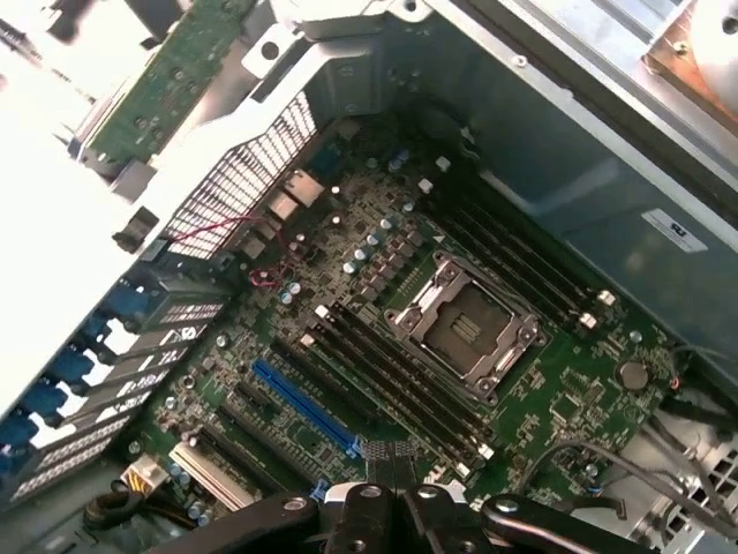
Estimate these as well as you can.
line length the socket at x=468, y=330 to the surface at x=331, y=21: 21.9 centimetres.
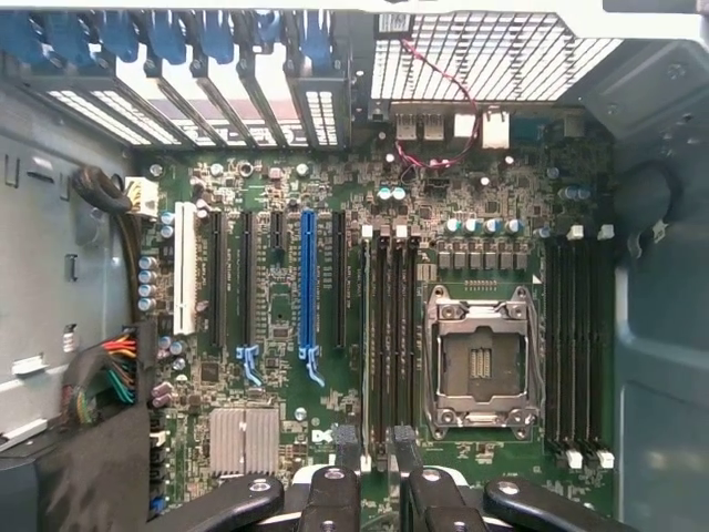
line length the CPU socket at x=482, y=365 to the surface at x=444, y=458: 6.8 centimetres.
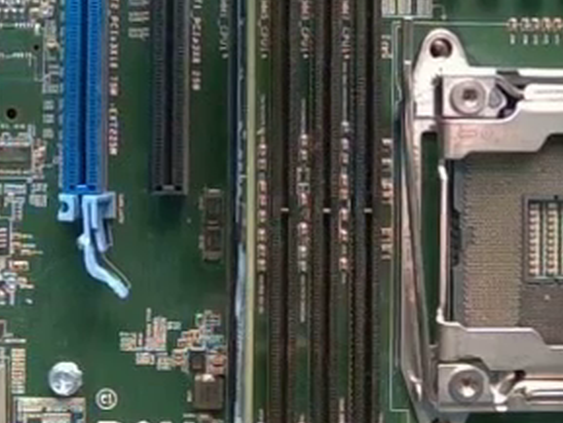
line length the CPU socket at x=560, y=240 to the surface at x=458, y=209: 2.7 centimetres.
